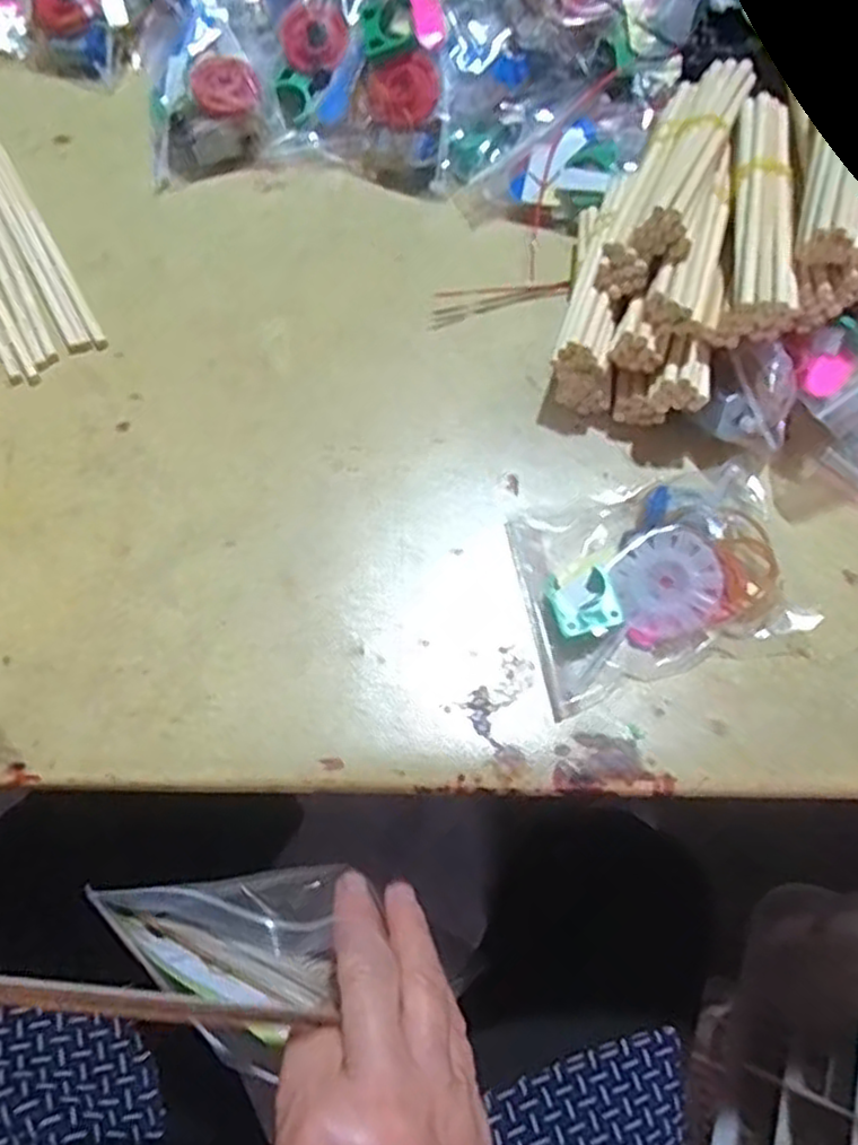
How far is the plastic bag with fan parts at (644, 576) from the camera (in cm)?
30.3
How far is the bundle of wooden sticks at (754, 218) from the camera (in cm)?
31.0
